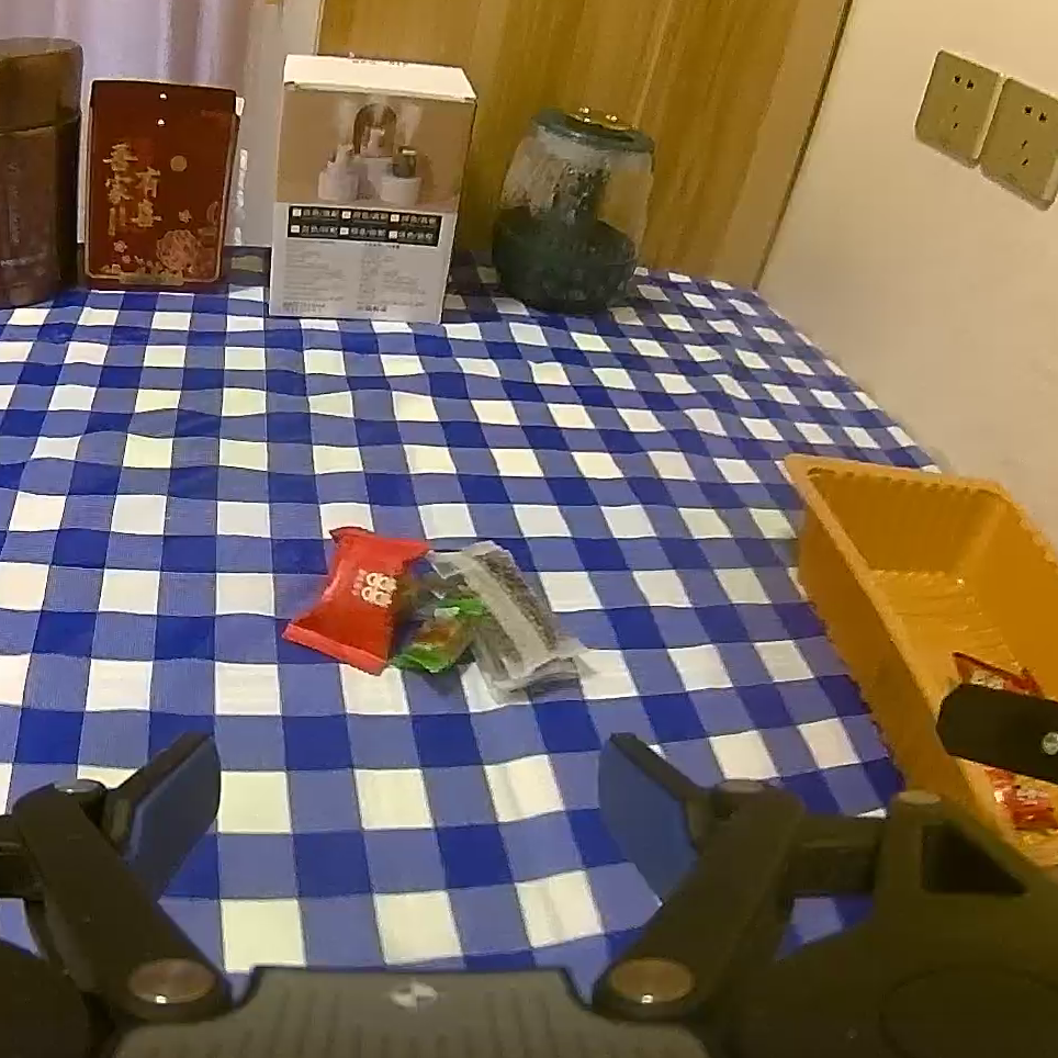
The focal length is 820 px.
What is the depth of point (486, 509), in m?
0.468
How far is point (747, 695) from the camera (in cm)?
38.7
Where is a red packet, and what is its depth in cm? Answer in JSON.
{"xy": [351, 622], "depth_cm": 36.9}
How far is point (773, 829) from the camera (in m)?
0.085
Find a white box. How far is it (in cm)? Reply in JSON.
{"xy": [375, 137], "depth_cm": 52.1}
